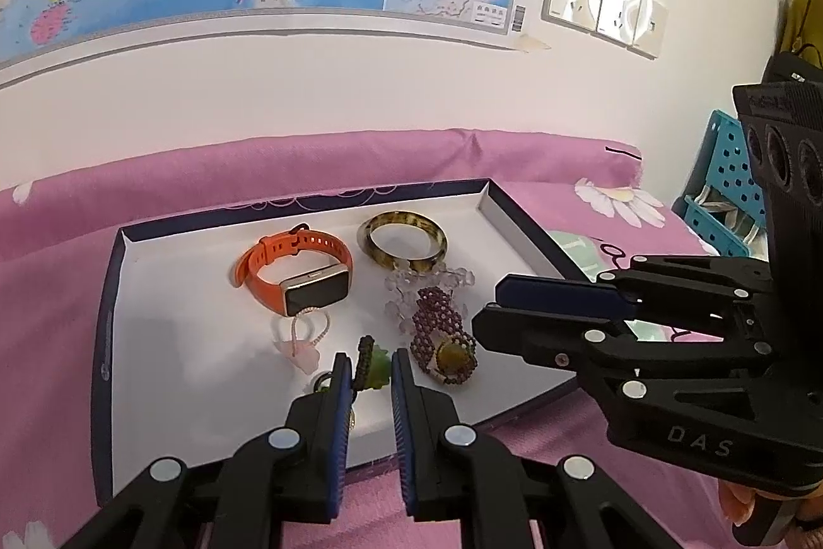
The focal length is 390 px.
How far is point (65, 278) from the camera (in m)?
0.213
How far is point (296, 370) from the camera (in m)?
0.198
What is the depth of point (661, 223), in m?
0.375
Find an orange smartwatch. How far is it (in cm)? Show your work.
Position in the image: (327, 285)
Opposite edges: (248, 288), (349, 251)
Span in the image = sqrt((349 - 248)**2 + (288 - 251)**2) = 108 px
True span ~ 6.8 cm
Depth = focal length * true span / span in the image = 390 * 6.8 / 108 = 24.6 cm
